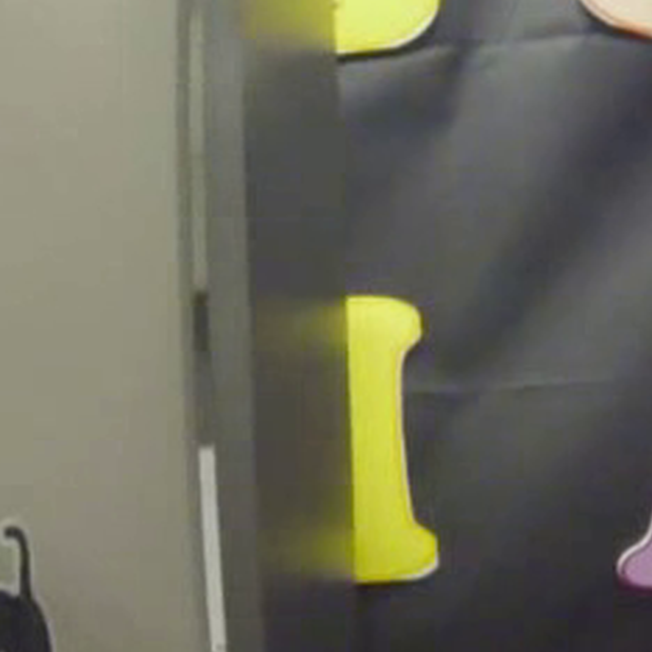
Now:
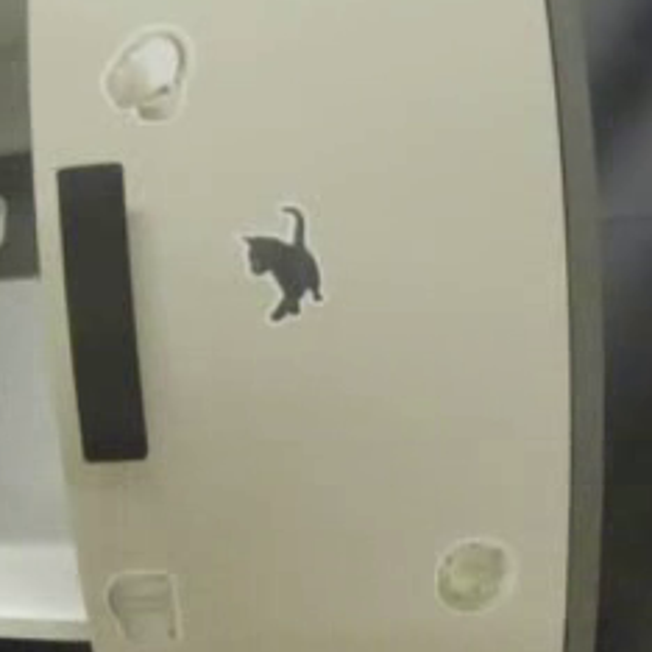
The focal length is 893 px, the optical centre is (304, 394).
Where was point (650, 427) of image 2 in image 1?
[571, 627]
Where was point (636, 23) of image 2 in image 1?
[582, 148]
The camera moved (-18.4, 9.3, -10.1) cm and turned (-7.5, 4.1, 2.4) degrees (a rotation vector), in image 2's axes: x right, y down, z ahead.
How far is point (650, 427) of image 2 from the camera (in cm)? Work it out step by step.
In image 1: (571, 627)
Lens distortion: too large to triangulate
Depth by eye: about 98.1 cm
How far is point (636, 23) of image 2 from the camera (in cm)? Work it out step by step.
In image 1: (582, 148)
Lens distortion: too large to triangulate
Depth by eye: about 89.7 cm
